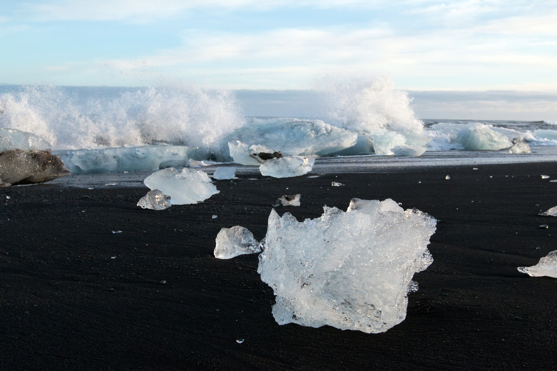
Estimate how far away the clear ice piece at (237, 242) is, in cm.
254.9
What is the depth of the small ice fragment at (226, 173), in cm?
571.5
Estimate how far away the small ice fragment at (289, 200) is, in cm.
397.3
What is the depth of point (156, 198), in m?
3.80
